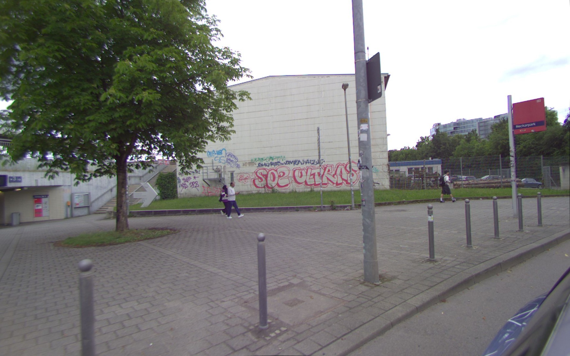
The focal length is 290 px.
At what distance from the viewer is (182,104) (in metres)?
9.46

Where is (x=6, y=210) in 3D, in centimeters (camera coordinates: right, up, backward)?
(-1980, -250, -2129)

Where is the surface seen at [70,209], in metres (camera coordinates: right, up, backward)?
(-16.76, -2.67, -23.47)

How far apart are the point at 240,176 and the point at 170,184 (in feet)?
24.5

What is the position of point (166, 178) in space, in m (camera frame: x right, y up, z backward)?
(-10.80, -0.37, -27.77)

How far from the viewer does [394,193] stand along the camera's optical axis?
17886 mm

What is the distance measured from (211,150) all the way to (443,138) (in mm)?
65258

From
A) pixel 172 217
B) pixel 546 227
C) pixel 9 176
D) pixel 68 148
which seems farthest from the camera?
pixel 9 176

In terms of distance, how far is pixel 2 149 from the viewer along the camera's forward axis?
8754 mm

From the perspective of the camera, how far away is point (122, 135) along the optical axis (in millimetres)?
10094

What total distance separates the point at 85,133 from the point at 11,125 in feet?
9.17

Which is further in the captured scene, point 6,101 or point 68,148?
point 68,148

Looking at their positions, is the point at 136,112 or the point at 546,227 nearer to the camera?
the point at 546,227

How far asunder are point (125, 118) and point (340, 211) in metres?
9.64

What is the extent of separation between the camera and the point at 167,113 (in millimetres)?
11003

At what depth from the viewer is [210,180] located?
26070mm

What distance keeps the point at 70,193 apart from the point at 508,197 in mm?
30740

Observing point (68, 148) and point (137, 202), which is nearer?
point (68, 148)

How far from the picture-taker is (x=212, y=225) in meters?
11.6

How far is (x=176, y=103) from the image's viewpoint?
30.9 ft

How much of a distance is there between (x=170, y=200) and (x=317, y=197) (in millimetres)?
12288

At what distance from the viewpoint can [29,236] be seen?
12.2 metres

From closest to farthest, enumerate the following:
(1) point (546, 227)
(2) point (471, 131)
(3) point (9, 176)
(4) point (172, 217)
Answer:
(1) point (546, 227)
(4) point (172, 217)
(3) point (9, 176)
(2) point (471, 131)
